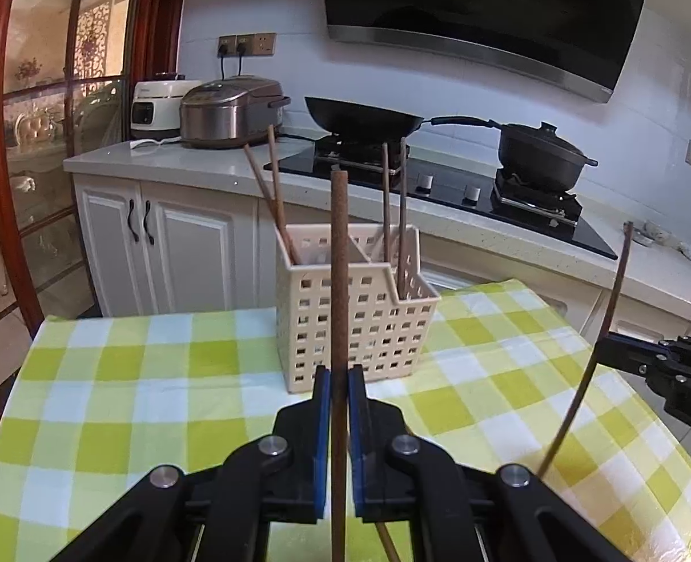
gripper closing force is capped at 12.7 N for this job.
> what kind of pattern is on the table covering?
green and white checks
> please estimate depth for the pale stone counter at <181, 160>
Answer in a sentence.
It's about 30.9 in away.
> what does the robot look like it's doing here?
it seems to be handling chopsticks, probably sorting them into or out of a holder.
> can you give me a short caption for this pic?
a robot gripper holds up a brown stick in a home kitchen.
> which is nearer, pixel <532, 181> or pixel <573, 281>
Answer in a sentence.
Pixel <573, 281> is closer to the camera.
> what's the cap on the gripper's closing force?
the closing force is capped at 12.7 N.
